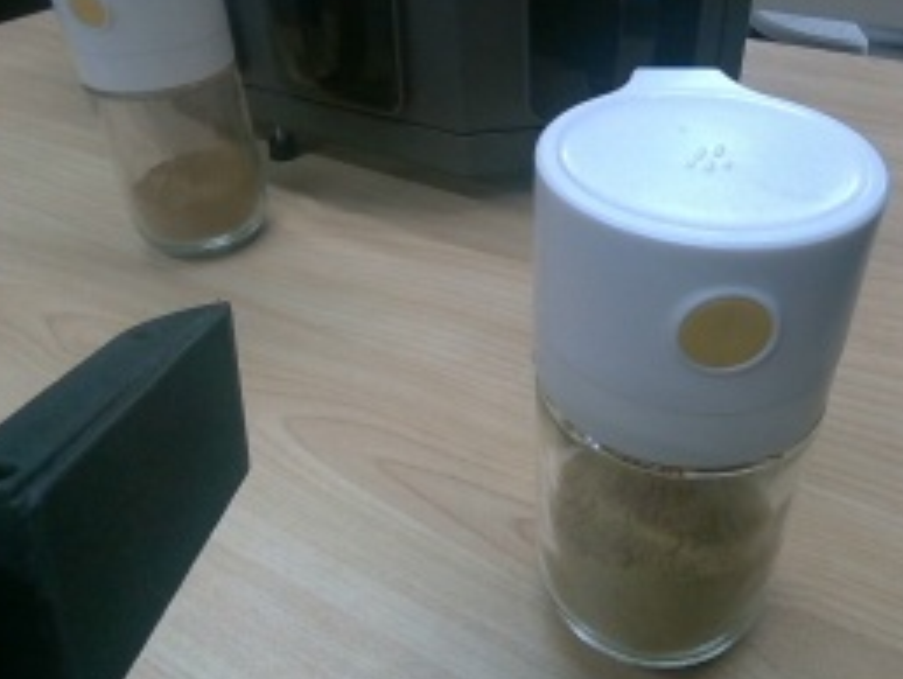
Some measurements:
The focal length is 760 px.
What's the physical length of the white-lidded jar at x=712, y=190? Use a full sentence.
Measured along its longest side, the white-lidded jar at x=712, y=190 is about 0.139m.
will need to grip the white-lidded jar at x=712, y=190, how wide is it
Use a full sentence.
For the white-lidded jar at x=712, y=190, the width is 0.056m.
